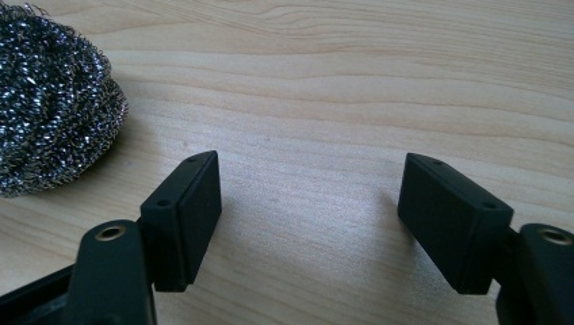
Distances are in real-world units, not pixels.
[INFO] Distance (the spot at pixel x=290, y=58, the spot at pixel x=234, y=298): 0.11 m
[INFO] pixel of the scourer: x=49, y=102
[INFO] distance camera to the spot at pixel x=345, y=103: 0.13 m
